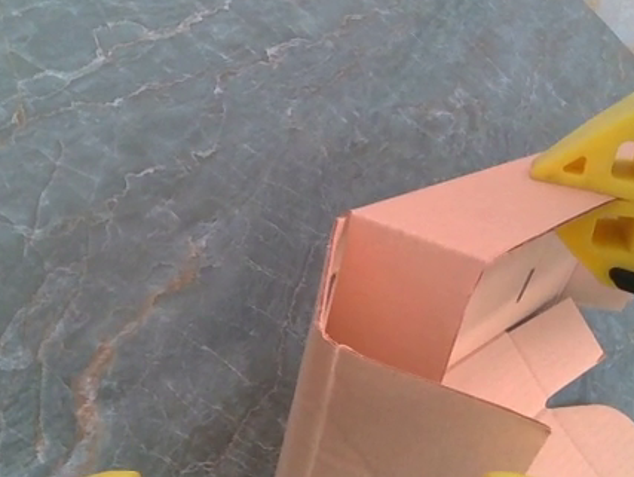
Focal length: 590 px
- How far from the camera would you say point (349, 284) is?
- Somewhere near 5.5 in.
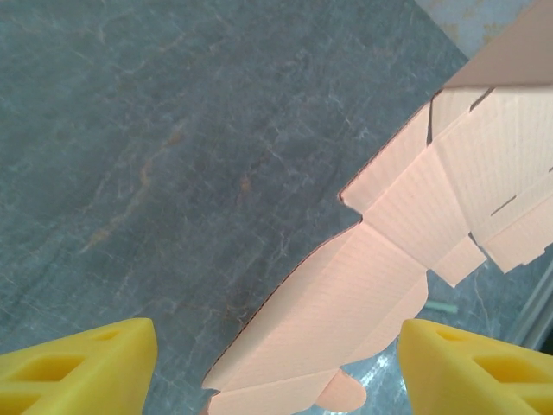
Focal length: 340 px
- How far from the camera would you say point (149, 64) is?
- Somewhere near 16.8 in.
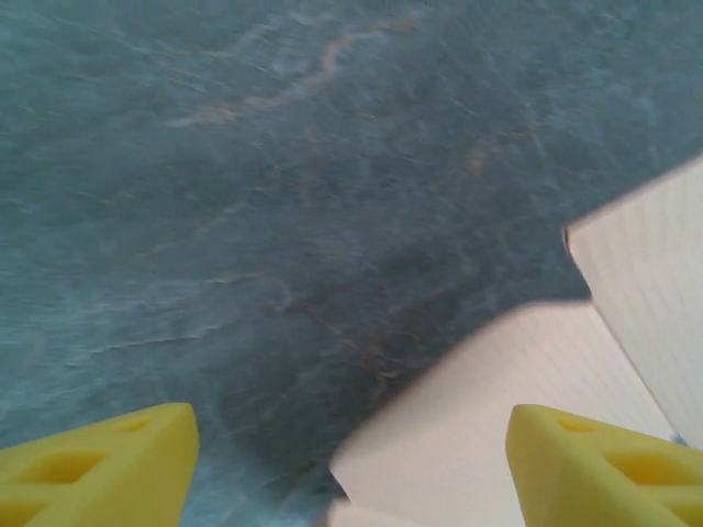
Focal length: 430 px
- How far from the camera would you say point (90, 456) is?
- Somewhere near 2.8 in.
